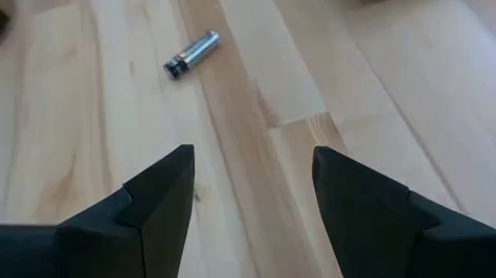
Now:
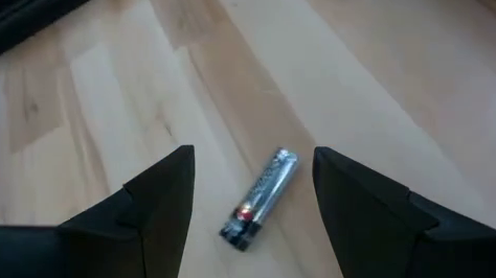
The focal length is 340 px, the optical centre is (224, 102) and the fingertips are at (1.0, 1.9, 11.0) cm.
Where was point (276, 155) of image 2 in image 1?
[208, 32]
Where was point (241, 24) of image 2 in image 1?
out of view
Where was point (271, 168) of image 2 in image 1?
[202, 38]
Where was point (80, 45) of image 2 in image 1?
out of view
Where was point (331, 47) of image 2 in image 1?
out of view
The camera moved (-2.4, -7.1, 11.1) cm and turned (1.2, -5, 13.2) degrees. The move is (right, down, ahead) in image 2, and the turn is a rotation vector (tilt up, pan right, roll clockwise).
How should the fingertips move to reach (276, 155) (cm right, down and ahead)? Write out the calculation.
Same point in image 1: (208, 32)
Lens distortion: small
With the camera's turn undone = (208, 32) rotated by (-1.2, 5, -13.2) degrees = (223, 42)
Disparity in y = 42 − 155 = -113 px
Pixels from centre = 42 − 102 = -60 px
Depth = (focal length × move down − pixels from centre × move ahead) / disparity = (340 × (-7.1) − (-60) × 11.1) / (-113) = (-2414 − (-666)) / (-113) = -1748 / (-113) = 15.5 cm
Right of the camera = (x − centre x) × depth / focal length = (276 − 224) × 15.5 / 340 = 2.4 cm
Down from the camera = (y − centre y) × depth / focal length = (155 − 102) × 15.5 / 340 = 2.4 cm
From the fingertips = (right, down, depth) − fingertips = (2.4, 2.4, 15.5) − (1.0, 1.9, 11.0) = (1.4, 0.5, 4.5) cm
Between the fingers? no
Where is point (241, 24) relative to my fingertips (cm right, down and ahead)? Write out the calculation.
Same point in image 1: out of view, so can't triangulate
Estimated depth ≈ 21.9 cm
Right of the camera = (x − centre x) × depth / focal length = (241 − 224) × 21.9 / 340 = 1.1 cm
Down from the camera = (y − centre y) × depth / focal length = (24 − 102) × 21.9 / 340 = -5.0 cm
From the fingertips = (right, down, depth) − fingertips = (1.1, -5.0, 21.9) − (1.0, 1.9, 11.0) = (0.1, -6.9, 10.9) cm
Between the fingers? no
